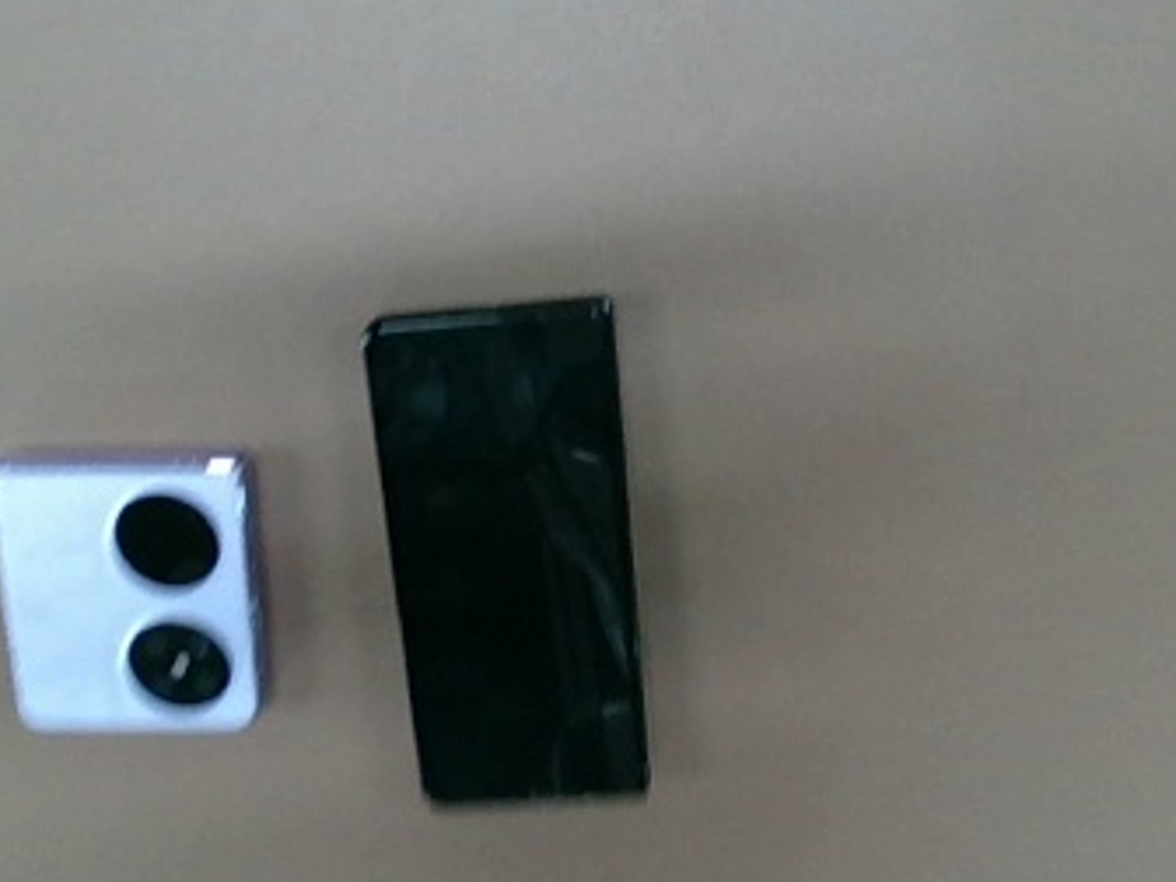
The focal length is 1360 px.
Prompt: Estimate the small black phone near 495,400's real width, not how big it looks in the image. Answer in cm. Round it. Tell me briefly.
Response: Measured across, the small black phone near 495,400 comes to 7 centimeters.

